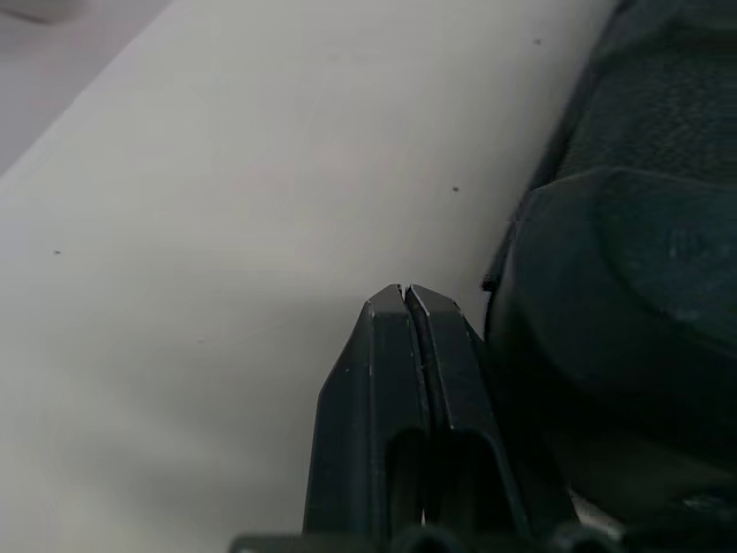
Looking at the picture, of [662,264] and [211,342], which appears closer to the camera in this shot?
[662,264]

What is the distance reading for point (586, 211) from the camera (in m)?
0.06

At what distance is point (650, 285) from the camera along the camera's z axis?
0.181 ft

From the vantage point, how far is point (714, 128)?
8.4cm

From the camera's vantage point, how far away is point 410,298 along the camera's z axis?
8.4 centimetres

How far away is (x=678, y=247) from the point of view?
5.8 cm

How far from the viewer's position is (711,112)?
0.09m

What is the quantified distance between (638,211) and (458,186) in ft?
0.22

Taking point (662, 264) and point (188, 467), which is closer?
point (662, 264)

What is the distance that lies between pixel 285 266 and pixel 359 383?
64mm

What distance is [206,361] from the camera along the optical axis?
115 millimetres

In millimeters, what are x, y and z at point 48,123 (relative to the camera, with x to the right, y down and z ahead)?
(-128, -62, 182)

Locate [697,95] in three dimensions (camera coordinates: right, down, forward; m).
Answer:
(0.064, -0.036, 0.088)

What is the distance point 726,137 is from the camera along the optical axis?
0.08 m

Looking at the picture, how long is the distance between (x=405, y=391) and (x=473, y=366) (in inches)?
0.43

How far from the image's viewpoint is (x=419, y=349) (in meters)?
0.07

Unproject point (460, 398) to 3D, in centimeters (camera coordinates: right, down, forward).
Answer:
(1.2, 1.6, 6.1)

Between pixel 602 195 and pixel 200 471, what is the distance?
0.10 meters
